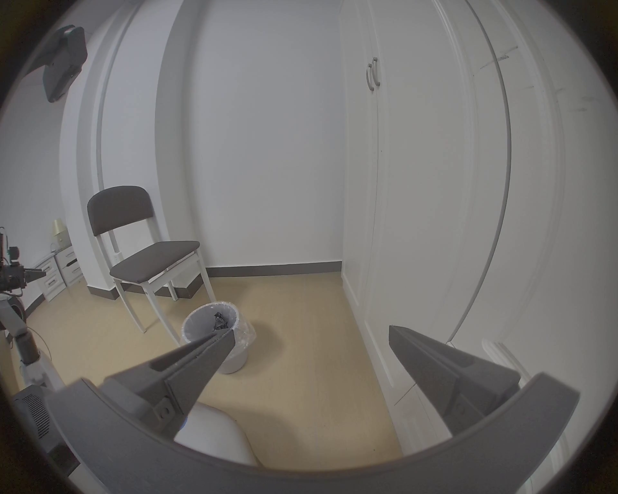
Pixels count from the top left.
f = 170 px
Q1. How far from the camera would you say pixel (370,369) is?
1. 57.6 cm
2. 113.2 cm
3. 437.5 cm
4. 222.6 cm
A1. 1. 57.6 cm

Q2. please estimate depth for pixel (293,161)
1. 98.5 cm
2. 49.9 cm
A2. 1. 98.5 cm

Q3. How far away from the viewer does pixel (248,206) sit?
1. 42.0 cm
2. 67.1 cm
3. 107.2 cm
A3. 3. 107.2 cm

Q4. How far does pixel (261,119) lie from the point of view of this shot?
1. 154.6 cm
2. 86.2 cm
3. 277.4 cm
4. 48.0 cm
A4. 2. 86.2 cm

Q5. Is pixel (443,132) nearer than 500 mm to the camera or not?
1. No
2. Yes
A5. 2. Yes

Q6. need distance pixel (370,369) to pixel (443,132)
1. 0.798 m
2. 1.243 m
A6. 1. 0.798 m

